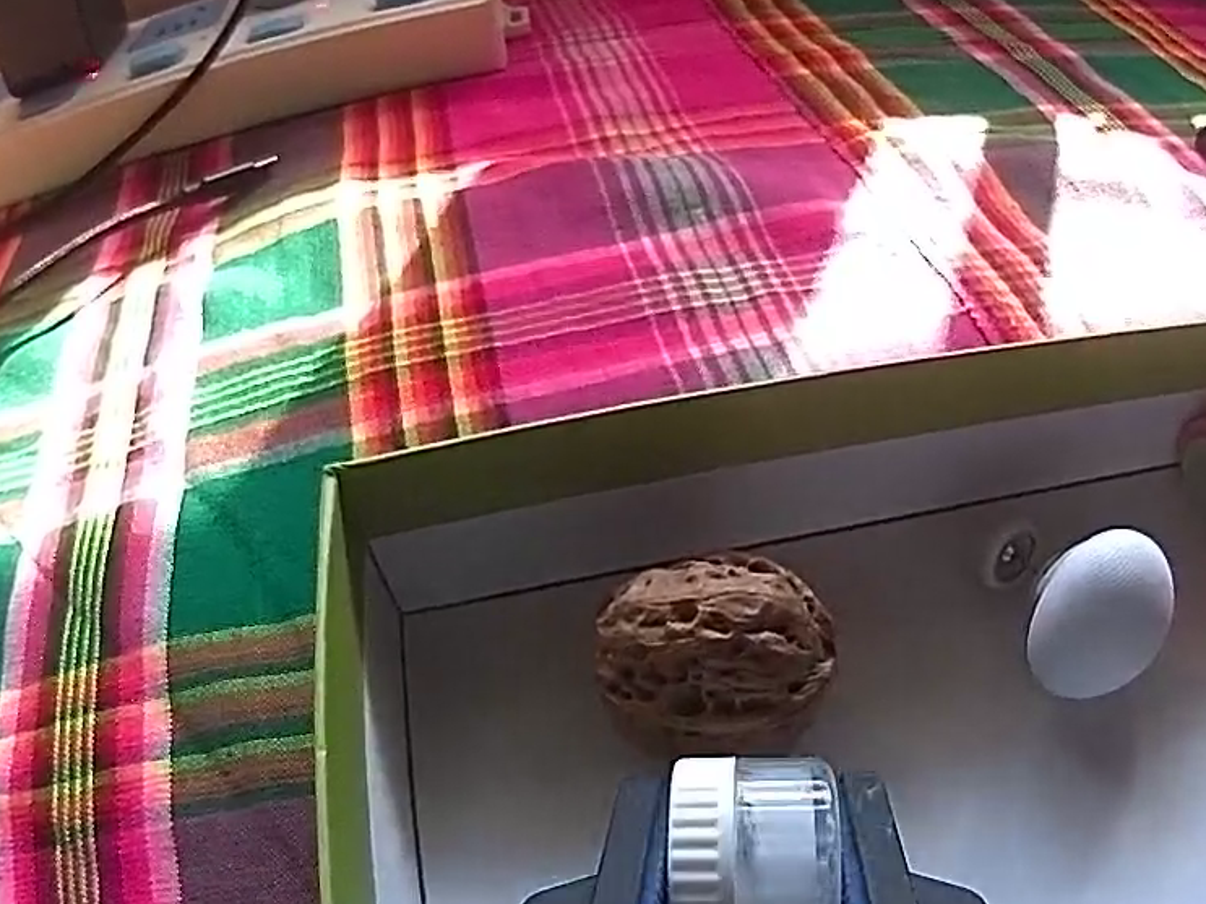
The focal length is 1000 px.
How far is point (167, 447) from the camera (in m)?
0.177
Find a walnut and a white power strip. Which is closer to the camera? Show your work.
Walnut: at (716, 651), depth ≈ 12.0 cm
White power strip: at (419, 13), depth ≈ 25.2 cm
Comparison: 12.0 < 25.2
Answer: walnut
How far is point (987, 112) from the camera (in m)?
0.261
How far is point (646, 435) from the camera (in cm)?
13.7
